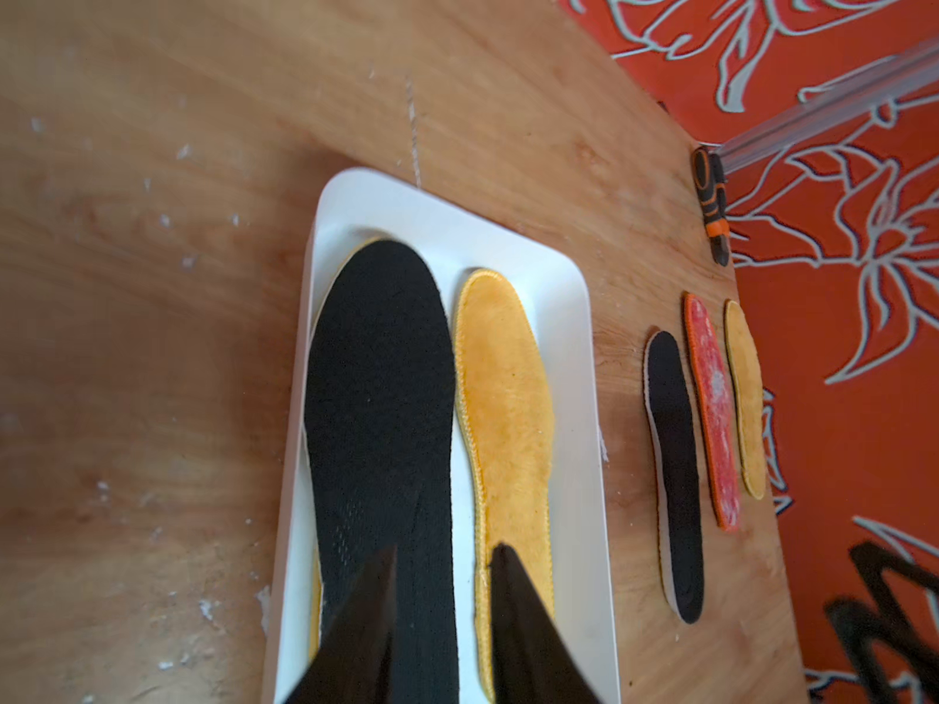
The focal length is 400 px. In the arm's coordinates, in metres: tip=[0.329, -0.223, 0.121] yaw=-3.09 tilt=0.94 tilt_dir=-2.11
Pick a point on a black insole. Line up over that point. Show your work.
Black insole: pixel (381, 353)
Spot straight below the gripper: (317, 522)
Gap right in the image ≈ 0.027 m
Gap up in the image ≈ 0.069 m
Image right, in the arm's axes = (cos(yaw), sin(yaw)) = (cos(-3.09), sin(-3.09)) = (-0.999, -0.052)
Image up, in the arm's axes = (-sin(yaw), cos(yaw)) = (0.052, -0.999)
Move = gap right × image right + gap up × image up = 0.027 × (-0.999, -0.052) + 0.069 × (0.052, -0.999) = (-0.023, -0.070) m
New position = tip + move = (0.329, -0.223) + (-0.023, -0.070) = (0.306, -0.293) m
Distance to move = √((-0.023)² + (-0.070)²) = 0.074 m
Lined up to begin with (within 0.02 m)? 0.074 ≥ 0.02, so no
